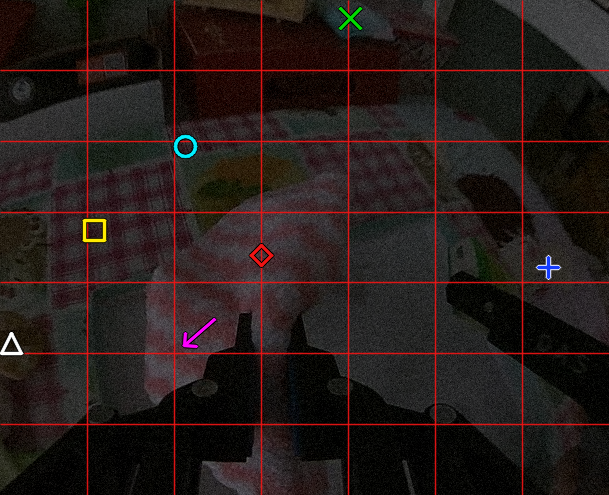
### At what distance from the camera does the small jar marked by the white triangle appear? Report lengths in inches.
6.0 inches.

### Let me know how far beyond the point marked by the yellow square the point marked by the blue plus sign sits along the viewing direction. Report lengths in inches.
3.0 inches.

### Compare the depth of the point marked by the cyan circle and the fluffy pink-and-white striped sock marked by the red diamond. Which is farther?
The point marked by the cyan circle.

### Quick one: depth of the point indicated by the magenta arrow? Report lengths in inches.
4.9 inches.

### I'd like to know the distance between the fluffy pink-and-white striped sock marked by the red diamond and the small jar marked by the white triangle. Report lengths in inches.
7.3 inches.

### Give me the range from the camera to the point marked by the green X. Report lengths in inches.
16.5 inches.

